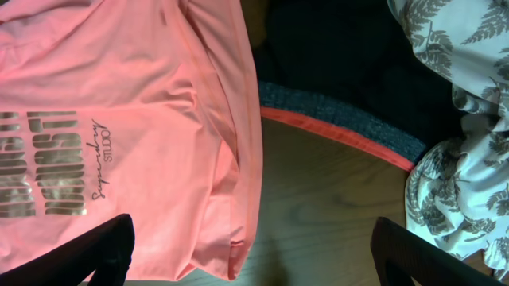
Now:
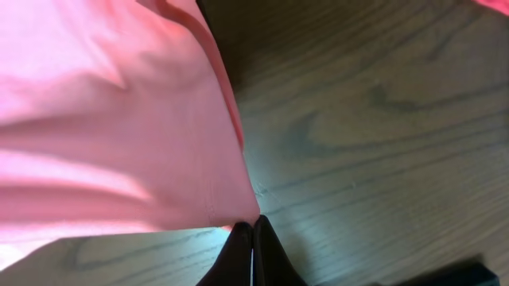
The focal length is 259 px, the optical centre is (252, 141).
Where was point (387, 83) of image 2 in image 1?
[342, 193]
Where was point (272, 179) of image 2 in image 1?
[275, 234]
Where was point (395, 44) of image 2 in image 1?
[348, 174]
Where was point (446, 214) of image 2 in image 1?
[368, 265]
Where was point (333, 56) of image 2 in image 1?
[316, 177]
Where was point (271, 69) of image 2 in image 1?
[284, 179]
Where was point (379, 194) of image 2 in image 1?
[332, 249]
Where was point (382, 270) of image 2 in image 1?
out of view
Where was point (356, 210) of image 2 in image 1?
[319, 257]
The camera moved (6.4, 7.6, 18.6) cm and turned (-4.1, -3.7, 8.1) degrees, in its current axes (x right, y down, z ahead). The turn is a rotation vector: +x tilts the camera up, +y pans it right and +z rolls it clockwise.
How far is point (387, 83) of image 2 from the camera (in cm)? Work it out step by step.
Same point in image 1: (342, 193)
Lens distortion: small
Corrected for the turn = (342, 193) rotated by (4.1, 3.7, -8.1) degrees = (365, 161)
Parallax in y = 161 - 83 = 78 px
Pixels from centre = 161 - 141 = 20 px
Depth = (focal length * move down - pixels from centre * move ahead) / parallax = (259 * 7.6 - 20 * 18.6) / 78 = (1968.4 - 372) / 78 = 1596.4 / 78 = 20.5 cm
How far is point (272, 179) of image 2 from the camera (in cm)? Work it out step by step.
Same point in image 1: (275, 234)
Lens distortion: small
Corrected for the turn = (275, 234) rotated by (4.1, 3.7, -8.1) degrees = (303, 209)
Parallax in x = 303 - 272 = 31 px
Pixels from centre = 303 - 252 = 51 px
Depth = (focal length * move right - pixels from centre * move ahead) / parallax = (259 * 6.4 - 51 * 18.6) / 31 = (1657.6 - 948.6) / 31 = 709 / 31 = 22.9 cm
